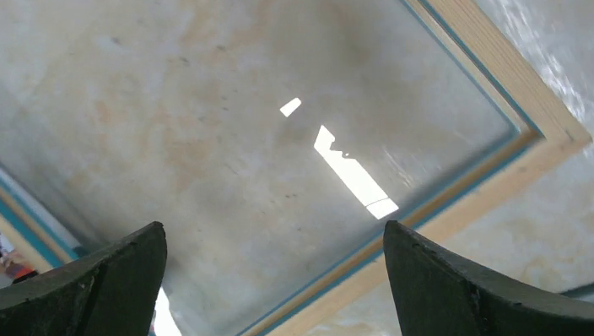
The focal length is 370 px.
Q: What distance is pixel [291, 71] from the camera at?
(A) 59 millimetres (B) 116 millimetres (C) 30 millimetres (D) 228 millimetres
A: (D)
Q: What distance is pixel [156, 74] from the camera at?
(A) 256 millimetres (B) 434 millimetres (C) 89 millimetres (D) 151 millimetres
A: (A)
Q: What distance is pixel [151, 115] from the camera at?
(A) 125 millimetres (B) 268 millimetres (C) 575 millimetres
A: (B)
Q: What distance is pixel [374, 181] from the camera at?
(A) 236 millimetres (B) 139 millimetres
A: (A)
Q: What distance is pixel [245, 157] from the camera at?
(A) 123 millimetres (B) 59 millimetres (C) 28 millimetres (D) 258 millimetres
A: (D)
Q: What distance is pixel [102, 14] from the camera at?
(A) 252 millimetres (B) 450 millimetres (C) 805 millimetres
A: (A)
